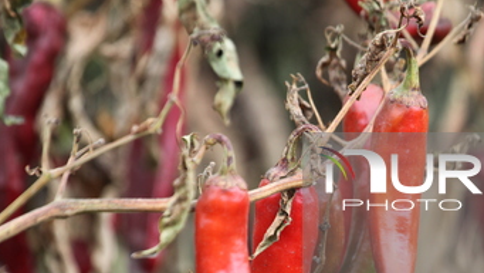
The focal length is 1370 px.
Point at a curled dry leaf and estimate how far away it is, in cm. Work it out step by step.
Position in the image: (178, 198)
Endpoints: (152, 256), (198, 140)
Size in the image = √((198 - 152)² + (256 - 140)²) = 125 px
True size ≈ 4.4 cm
Distance = focal length · true size / size in the image = 1370 · 4.4 / 125 = 48.2 cm
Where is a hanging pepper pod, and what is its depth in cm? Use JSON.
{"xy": [382, 209], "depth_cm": 52.6}
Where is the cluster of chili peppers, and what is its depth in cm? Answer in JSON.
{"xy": [304, 255], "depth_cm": 50.7}
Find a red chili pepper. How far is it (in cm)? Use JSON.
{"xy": [23, 135], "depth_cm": 71.1}
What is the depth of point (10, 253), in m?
0.727
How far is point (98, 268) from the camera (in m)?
0.781
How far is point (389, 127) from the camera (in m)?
0.517
